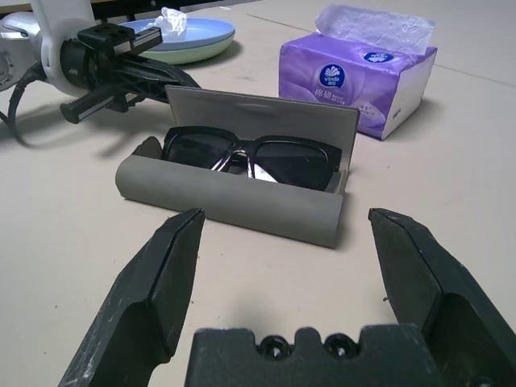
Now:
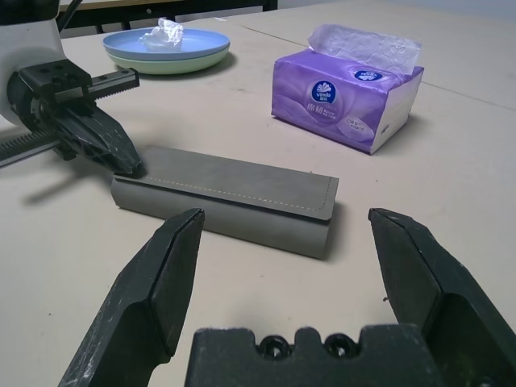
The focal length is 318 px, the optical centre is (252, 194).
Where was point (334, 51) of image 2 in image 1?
[343, 33]
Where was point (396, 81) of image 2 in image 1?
[408, 62]
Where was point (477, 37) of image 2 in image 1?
[494, 16]
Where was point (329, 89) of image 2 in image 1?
[337, 72]
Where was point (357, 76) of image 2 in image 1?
[367, 58]
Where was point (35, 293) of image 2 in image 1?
[41, 285]
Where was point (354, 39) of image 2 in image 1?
[363, 20]
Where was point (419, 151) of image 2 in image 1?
[433, 136]
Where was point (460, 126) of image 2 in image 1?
[476, 109]
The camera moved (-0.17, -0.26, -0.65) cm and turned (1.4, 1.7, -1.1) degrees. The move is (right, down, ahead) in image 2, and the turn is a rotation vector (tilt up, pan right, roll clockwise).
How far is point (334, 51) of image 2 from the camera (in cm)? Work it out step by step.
Match in image 1: (343, 33)
Lens distortion: small
Without the rotation = (343, 33) rotated by (-1.4, -1.7, 1.1) degrees = (335, 46)
Shift in y = 46 − 51 = -5 px, too small to triangulate
Depth by eye ≈ 32.5 cm
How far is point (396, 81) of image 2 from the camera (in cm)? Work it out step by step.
Match in image 1: (408, 62)
Lens distortion: small
Without the rotation = (408, 62) rotated by (-1.4, -1.7, 1.1) degrees = (397, 76)
Shift in y = 76 − 81 = -5 px, too small to triangulate
Depth by eye ≈ 27.5 cm
